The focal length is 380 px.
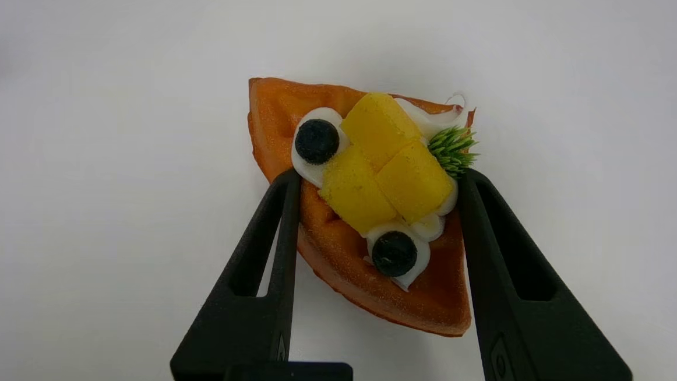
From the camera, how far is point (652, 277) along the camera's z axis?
0.637 ft

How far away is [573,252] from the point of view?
194mm

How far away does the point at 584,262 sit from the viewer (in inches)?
7.61

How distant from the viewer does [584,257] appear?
7.62 inches

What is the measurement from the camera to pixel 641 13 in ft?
0.78

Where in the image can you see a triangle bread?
[376, 217]
